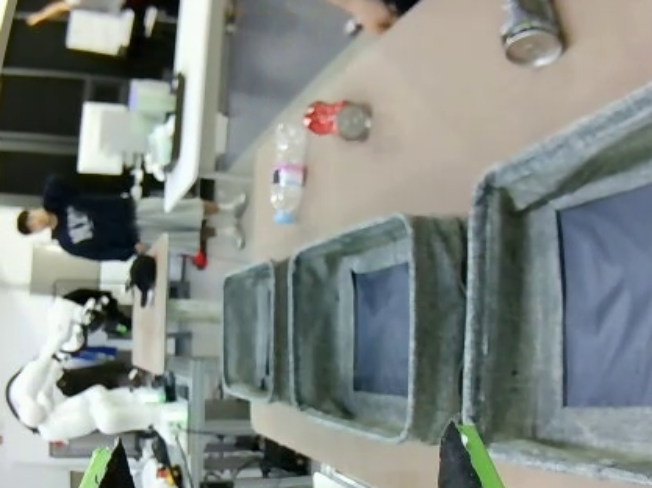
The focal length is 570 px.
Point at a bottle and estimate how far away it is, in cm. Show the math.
Pixel: (290, 160)
Edges: (285, 223), (293, 123)
Apparent size = sqrt((293 - 285)^2 + (223 - 123)^2) = 100 px
Real size ≈ 17.2 cm
Distance = focal length * real size / apparent size = 570 * 17.2 / 100 = 98.0 cm
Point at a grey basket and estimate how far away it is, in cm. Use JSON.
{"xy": [424, 243], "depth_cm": 51.5}
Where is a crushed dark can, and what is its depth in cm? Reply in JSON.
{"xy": [532, 35], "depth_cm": 40.1}
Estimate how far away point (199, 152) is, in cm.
186.5
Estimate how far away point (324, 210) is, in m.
0.876
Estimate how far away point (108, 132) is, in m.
3.676
